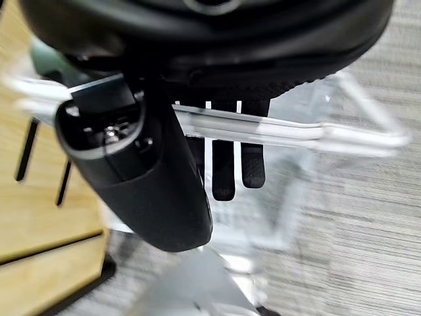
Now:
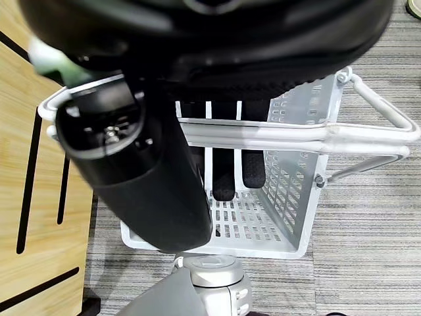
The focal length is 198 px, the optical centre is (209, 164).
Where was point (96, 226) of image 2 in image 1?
hidden
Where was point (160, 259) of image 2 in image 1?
hidden
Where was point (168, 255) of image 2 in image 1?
hidden
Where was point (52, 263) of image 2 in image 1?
[81, 221]
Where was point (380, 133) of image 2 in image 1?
moved
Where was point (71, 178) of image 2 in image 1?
hidden
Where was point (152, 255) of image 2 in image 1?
hidden
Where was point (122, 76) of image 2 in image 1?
on the gripper
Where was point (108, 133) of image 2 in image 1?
on the gripper
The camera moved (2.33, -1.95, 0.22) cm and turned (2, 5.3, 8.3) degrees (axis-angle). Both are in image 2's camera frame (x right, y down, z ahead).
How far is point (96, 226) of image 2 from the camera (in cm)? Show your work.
Same point in image 1: hidden, so can't triangulate
Depth: about 66.6 cm
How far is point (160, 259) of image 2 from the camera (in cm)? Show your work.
Same point in image 1: hidden, so can't triangulate
Depth: about 63.0 cm
